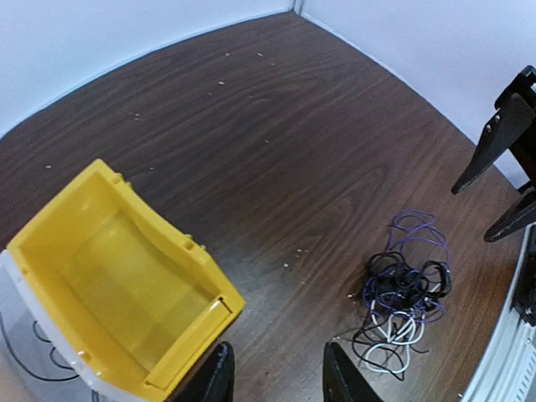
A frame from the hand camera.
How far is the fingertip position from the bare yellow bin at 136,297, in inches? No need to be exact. 8 in
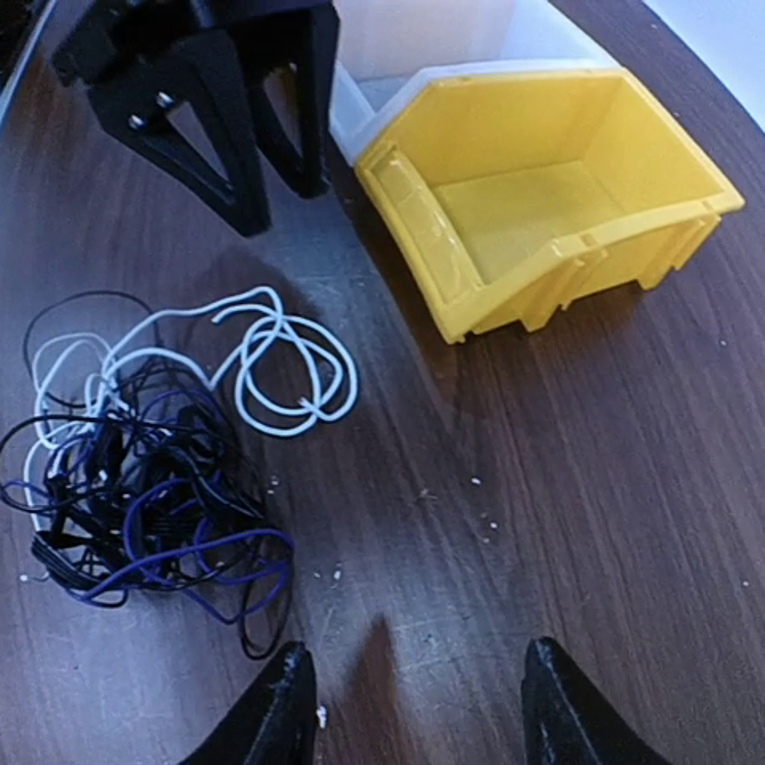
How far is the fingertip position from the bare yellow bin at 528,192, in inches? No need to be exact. 12 in
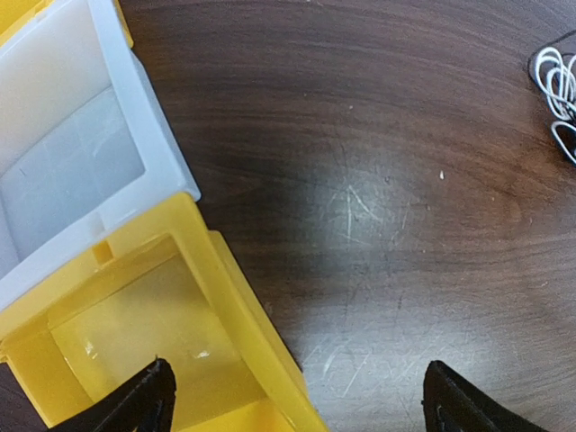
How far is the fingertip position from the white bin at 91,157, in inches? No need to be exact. 7 in
